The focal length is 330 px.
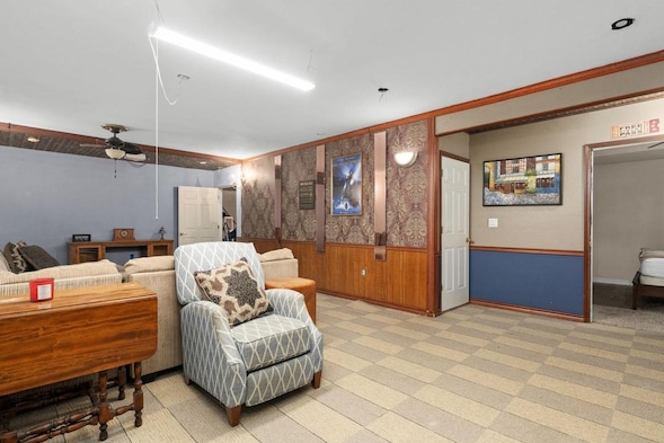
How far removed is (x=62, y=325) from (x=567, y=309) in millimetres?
4803

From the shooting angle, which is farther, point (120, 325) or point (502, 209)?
point (502, 209)

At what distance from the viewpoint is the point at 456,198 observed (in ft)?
14.8

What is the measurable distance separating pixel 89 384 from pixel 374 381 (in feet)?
6.24

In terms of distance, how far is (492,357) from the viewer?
2872mm

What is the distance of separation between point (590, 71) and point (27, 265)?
19.3 feet

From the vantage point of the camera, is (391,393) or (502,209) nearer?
(391,393)

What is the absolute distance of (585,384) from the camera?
94.7 inches

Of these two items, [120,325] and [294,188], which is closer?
[120,325]

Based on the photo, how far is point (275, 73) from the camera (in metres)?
2.86

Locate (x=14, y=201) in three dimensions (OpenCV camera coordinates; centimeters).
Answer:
(-528, -34, 533)

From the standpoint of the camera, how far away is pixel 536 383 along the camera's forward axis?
2.42 metres

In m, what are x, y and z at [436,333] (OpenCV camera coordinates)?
(1.09, 1.16, 3.50)

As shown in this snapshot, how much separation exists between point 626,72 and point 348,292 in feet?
12.6

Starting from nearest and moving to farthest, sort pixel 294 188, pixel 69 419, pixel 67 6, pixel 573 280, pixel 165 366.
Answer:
pixel 69 419 < pixel 67 6 < pixel 165 366 < pixel 573 280 < pixel 294 188

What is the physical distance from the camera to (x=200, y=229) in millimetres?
7365

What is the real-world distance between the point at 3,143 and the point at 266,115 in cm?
460

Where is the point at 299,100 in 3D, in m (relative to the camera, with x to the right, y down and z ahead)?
(-0.37, -1.34, 3.66)

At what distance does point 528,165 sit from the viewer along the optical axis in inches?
172

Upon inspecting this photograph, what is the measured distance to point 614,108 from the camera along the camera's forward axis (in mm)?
3821

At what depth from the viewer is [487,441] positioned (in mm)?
1781

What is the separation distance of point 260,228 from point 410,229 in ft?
11.2

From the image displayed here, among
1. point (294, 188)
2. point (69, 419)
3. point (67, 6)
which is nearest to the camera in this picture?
point (69, 419)
